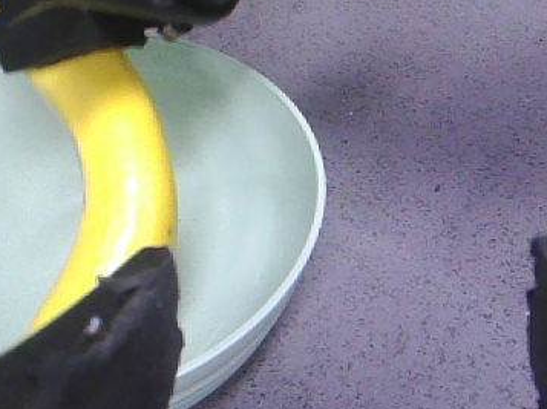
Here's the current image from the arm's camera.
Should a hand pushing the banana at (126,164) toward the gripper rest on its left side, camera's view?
yes
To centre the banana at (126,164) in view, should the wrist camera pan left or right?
left
